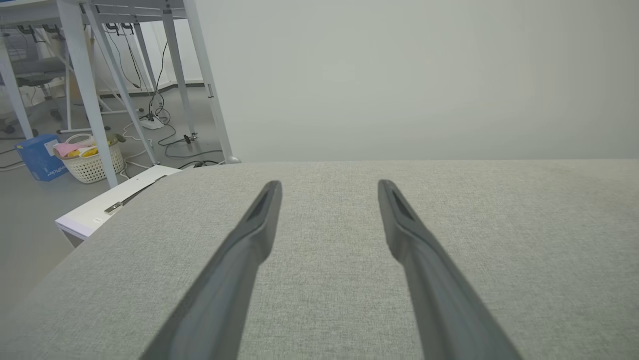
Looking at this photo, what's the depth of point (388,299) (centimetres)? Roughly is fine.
21 centimetres.
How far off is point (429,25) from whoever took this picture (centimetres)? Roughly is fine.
50 centimetres.
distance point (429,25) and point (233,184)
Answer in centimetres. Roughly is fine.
51 centimetres.
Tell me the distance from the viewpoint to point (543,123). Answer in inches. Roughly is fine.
23 inches.
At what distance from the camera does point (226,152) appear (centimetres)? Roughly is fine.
74 centimetres.
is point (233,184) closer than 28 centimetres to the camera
No.
